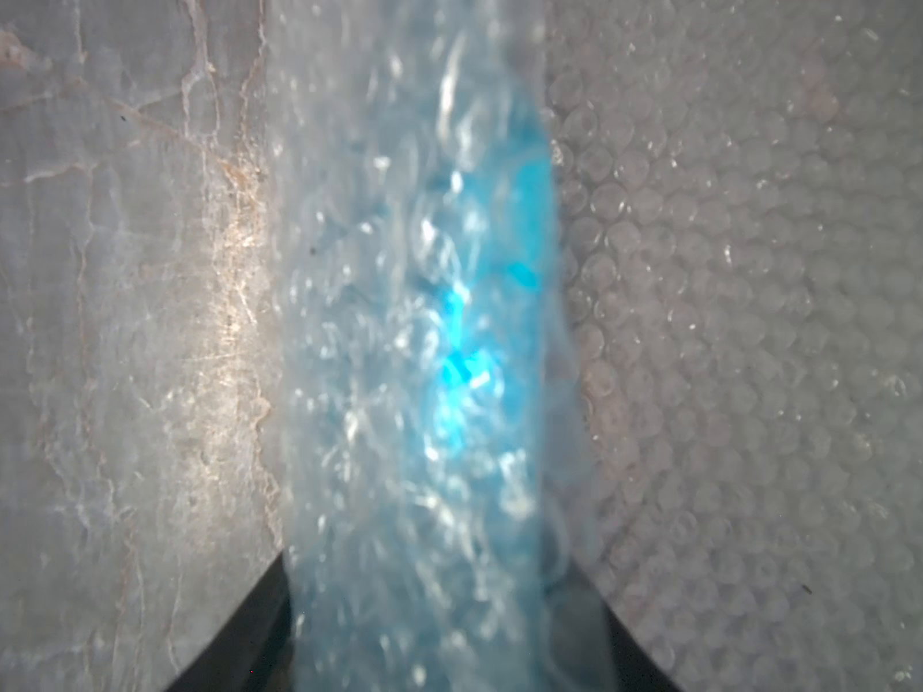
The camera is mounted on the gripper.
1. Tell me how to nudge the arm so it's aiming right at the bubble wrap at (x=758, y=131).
105 millimetres to the right, 88 millimetres up
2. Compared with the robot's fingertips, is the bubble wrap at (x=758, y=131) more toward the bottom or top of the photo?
Top
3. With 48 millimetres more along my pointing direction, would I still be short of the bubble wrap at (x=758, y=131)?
Yes
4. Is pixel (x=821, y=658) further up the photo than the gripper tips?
No
